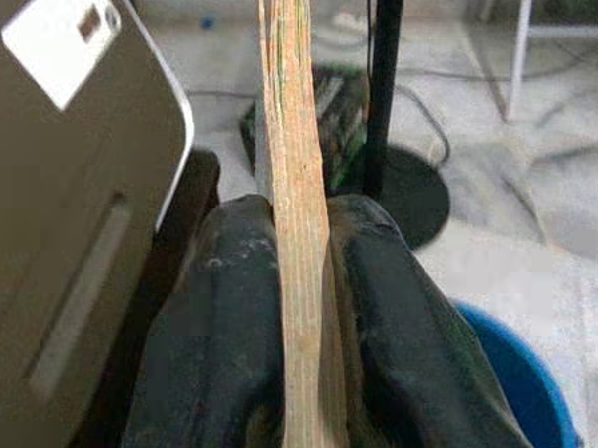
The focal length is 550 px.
Find the distance between the point at (x=279, y=148) and the point at (x=106, y=107). Use centimetres.
Answer: 25 cm
Range to the point at (x=279, y=148)? Use centimetres.
Answer: 10 cm
In the actual world, the point at (x=511, y=122) is how far from the point at (x=419, y=116)? Use centimetres.
Answer: 18 cm
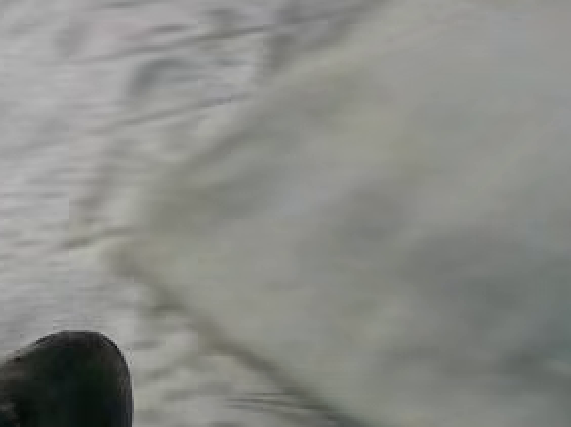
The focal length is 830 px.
Find the distance between the point at (x=258, y=417) and the point at (x=219, y=164). Use centimetres.
Answer: 11 cm
Range to the point at (x=114, y=207)? Use centimetres.
Answer: 43 cm
In the actual world, the point at (x=365, y=187) is how far from the point at (x=158, y=419)? Use centimetres.
Answer: 12 cm
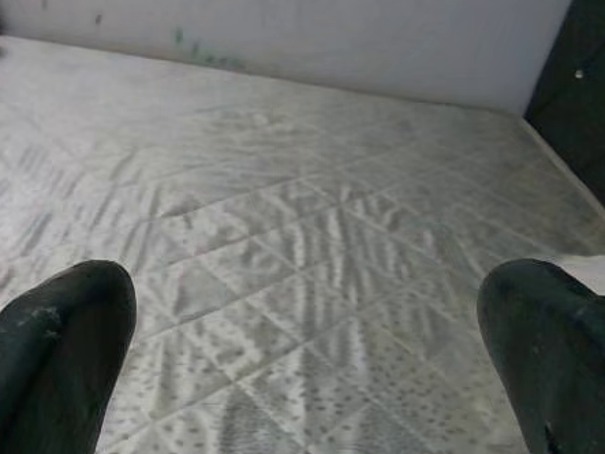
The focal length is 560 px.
Find the distance between the point at (x=523, y=175) and the point at (x=489, y=181). Use centimetres.
Answer: 9 cm
Range to the point at (x=351, y=219)? Use centimetres.
Answer: 85 cm
In the actual world, the point at (x=351, y=219) is how far from the point at (x=419, y=264)? Use centimetres.
Answer: 13 cm
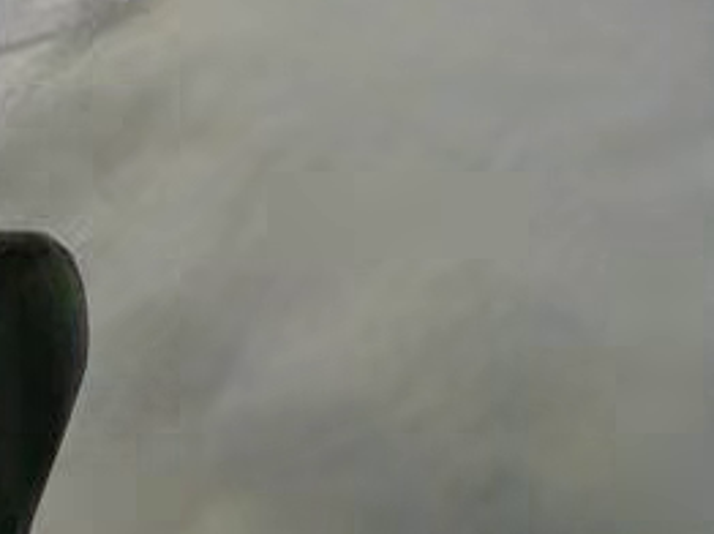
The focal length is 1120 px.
Find the distance between the point at (x=407, y=461) and the point at (x=456, y=102). Use centimetres.
Answer: 7 cm
Range to the point at (x=238, y=434)? Use centimetres.
Answer: 23 cm
In the actual world, the point at (x=238, y=434) is how far from the point at (x=407, y=194)? Use centimetres.
Answer: 6 cm
